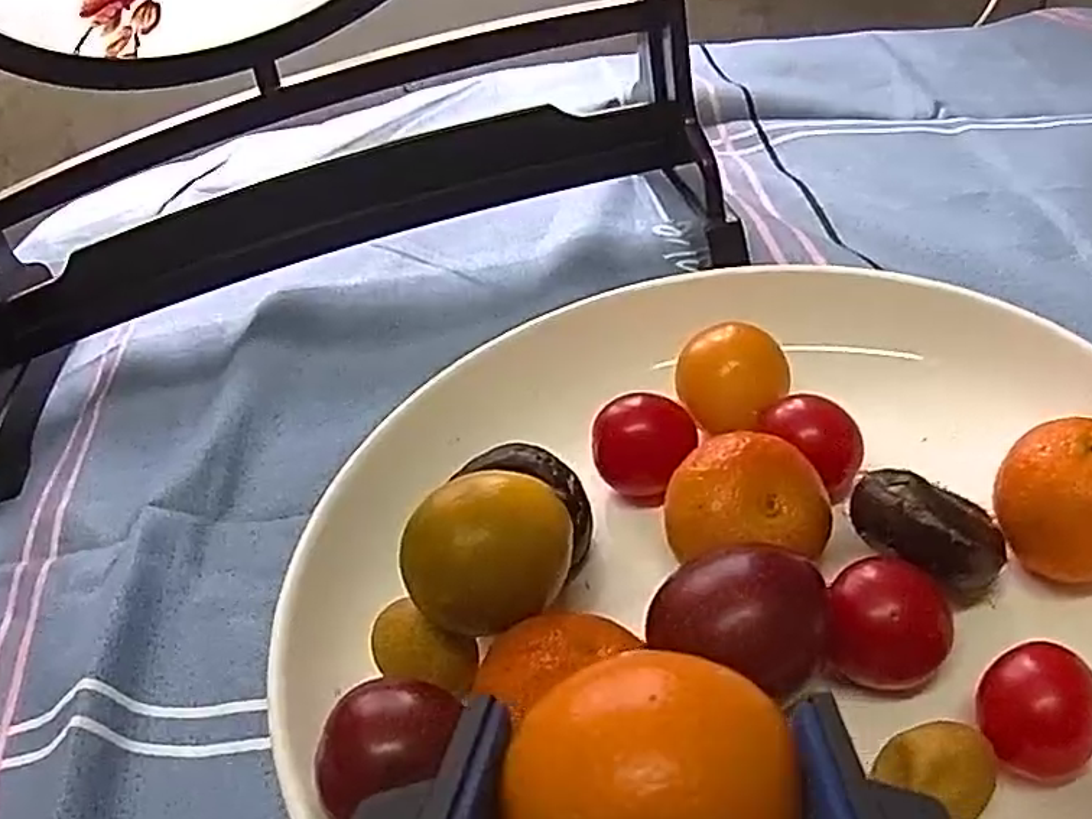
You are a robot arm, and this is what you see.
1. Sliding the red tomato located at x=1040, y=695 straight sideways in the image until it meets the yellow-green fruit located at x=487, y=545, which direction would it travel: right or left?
left
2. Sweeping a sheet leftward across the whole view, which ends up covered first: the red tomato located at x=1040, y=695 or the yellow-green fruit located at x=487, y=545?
the red tomato
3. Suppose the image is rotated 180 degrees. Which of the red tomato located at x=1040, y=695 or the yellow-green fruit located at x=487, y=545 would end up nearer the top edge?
the red tomato
